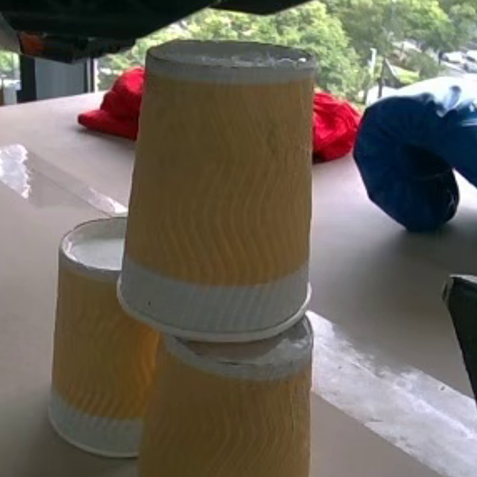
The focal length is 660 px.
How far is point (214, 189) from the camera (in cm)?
18.1
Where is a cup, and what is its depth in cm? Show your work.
Position in the image: (219, 205)
Edges: (133, 189), (311, 193)
Size in pixels = sqrt((311 - 133)**2 + (193 - 189)**2) = 178 px
True size ~ 5.2 cm
Depth = focal length * true size / size in pixels = 660 * 5.2 / 178 = 19.3 cm
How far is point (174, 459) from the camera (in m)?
0.216
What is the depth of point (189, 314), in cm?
19.2
